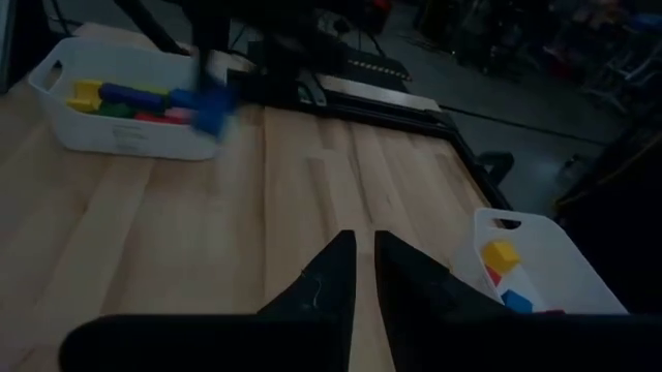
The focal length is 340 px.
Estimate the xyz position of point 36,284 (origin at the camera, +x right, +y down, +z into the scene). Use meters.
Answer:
(-0.249, 0.082, 0.279)

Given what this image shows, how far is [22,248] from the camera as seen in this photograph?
0.975 feet

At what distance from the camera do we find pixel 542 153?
2945 mm

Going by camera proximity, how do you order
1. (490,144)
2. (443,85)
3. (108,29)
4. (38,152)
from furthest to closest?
1. (443,85)
2. (490,144)
3. (108,29)
4. (38,152)

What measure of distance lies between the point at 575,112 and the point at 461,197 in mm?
4588

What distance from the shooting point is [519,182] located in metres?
2.46

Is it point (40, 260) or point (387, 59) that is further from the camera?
point (387, 59)

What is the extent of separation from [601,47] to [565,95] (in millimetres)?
729

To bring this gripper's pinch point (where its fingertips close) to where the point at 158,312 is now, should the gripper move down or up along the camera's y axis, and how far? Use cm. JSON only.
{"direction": "down", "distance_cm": 9.1}

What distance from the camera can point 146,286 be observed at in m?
0.30

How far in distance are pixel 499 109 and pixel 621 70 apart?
217.5cm

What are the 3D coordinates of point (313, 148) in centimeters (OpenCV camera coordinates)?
(-3.2, -6.2, 54.2)

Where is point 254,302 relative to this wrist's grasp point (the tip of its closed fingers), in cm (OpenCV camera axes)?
(-8.7, 9.3, 21.6)

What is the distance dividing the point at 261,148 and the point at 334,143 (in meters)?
0.13

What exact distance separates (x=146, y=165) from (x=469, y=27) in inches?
184.56

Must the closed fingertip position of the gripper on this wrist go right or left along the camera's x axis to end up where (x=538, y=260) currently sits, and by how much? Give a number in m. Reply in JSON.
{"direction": "right", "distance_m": 0.267}

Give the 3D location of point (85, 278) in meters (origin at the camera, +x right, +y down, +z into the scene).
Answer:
(-0.219, 0.081, 0.295)

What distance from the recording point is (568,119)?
384.3 centimetres

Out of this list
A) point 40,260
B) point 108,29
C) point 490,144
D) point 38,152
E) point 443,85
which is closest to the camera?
point 40,260

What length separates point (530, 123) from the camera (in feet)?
11.06

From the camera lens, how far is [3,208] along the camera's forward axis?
0.32 m

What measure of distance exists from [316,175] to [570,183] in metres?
2.91

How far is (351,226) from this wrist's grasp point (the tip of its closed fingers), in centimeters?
33.2

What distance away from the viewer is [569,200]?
211.6cm

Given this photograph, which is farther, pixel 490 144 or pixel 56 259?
pixel 490 144

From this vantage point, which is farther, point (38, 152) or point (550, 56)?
point (550, 56)

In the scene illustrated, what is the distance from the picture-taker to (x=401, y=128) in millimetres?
673
